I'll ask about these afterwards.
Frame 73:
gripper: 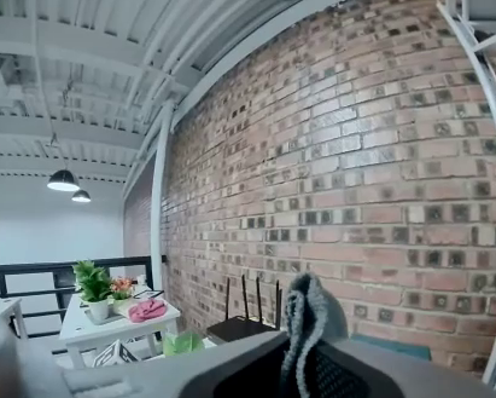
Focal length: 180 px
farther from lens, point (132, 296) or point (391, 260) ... point (132, 296)
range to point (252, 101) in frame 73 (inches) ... 39.8
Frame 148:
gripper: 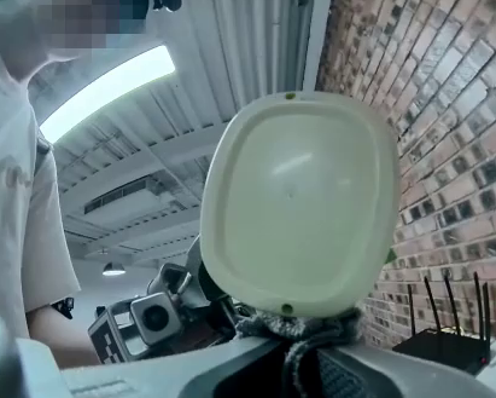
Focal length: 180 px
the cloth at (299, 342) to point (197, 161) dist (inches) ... 113.7
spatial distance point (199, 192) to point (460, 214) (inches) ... 125.2
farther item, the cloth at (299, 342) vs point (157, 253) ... point (157, 253)
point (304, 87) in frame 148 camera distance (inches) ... 58.4
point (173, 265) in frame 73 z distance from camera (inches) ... 64.4
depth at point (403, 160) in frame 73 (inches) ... 15.9
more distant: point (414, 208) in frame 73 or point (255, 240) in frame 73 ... point (255, 240) in frame 73
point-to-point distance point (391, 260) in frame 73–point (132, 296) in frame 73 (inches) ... 46.7
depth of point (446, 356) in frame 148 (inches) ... 6.0
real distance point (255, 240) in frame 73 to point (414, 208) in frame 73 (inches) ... 25.0
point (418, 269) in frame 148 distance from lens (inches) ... 18.3
